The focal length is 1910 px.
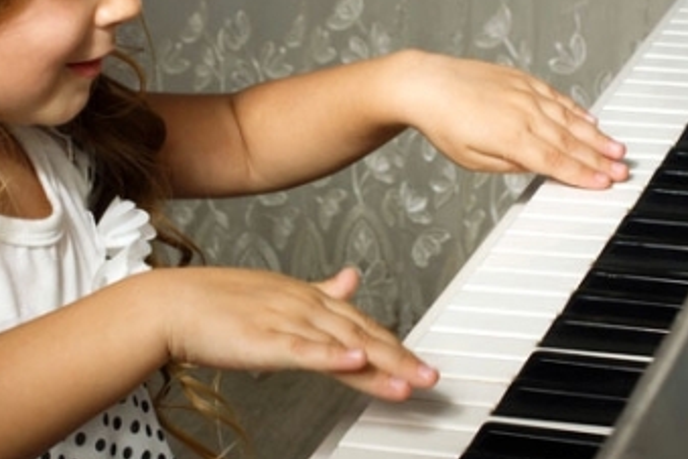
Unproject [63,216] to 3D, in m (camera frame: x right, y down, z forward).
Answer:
(-0.19, -0.01, 1.31)

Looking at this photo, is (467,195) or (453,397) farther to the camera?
(467,195)

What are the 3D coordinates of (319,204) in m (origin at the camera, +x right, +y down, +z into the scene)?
(-0.03, -0.04, 2.68)

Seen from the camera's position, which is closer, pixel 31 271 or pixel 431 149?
pixel 31 271

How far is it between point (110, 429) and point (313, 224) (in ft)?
4.69

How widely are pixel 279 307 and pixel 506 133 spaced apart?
392 millimetres

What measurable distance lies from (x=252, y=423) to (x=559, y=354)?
159cm

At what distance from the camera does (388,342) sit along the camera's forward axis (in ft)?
2.98

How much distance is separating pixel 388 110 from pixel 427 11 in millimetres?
1157

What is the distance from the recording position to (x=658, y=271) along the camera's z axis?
3.47 ft

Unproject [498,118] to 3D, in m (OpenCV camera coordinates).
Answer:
(0.10, -0.07, 1.30)

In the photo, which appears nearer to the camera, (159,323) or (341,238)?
(159,323)

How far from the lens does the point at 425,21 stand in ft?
8.37

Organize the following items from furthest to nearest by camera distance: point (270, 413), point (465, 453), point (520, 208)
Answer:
1. point (270, 413)
2. point (520, 208)
3. point (465, 453)

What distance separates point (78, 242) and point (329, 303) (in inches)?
16.7

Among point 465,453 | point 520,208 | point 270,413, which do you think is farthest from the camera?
point 270,413

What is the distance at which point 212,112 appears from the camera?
150cm

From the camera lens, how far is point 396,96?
140 cm

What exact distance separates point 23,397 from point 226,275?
12cm

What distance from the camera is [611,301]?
102cm

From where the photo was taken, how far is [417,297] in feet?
8.85

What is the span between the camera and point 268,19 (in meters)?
2.63

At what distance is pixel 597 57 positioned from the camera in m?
2.49
